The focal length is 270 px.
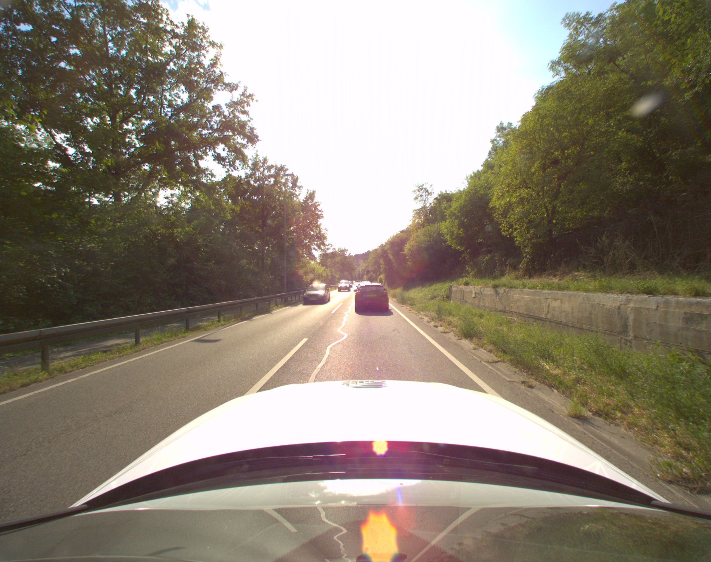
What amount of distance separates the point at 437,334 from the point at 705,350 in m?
4.71

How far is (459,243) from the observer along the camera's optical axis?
18407 mm

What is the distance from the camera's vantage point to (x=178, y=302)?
12.9 meters

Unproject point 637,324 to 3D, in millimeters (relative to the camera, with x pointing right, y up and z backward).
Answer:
(4730, -759, -4551)

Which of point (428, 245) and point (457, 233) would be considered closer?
point (457, 233)

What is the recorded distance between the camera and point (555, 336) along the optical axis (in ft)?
20.0

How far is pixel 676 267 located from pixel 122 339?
574 inches

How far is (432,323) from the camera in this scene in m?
9.54

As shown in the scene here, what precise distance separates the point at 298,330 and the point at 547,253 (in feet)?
33.1

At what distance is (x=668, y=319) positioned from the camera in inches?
160

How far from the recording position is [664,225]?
6197 millimetres

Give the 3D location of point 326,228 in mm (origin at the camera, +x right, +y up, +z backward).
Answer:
(-6777, 9893, -52110)

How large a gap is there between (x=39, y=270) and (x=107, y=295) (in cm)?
207

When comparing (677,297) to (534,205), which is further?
(534,205)

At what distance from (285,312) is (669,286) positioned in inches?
538

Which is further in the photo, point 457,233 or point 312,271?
point 312,271

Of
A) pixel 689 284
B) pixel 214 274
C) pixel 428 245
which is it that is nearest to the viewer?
pixel 689 284

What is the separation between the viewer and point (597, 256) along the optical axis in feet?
25.3

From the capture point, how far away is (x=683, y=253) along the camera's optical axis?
5.84 metres

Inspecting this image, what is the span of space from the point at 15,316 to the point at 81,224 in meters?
4.04

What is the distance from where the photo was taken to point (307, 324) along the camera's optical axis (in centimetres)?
978

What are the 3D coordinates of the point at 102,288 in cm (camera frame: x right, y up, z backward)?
(-917, -31, -945)

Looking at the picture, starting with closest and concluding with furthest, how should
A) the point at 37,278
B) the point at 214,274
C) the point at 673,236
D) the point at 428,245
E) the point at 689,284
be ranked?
the point at 689,284 < the point at 673,236 < the point at 37,278 < the point at 214,274 < the point at 428,245
